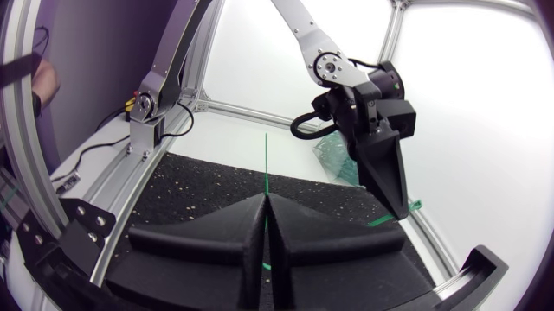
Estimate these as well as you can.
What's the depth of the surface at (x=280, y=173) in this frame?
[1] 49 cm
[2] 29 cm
[1]
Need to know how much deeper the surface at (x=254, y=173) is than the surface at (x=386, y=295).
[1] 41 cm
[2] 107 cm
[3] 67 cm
[1]
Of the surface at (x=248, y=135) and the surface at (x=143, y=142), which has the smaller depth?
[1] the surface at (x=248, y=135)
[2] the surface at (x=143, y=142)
[2]
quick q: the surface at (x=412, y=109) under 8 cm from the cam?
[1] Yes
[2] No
[2]
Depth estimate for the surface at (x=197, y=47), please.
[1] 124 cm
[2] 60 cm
[2]
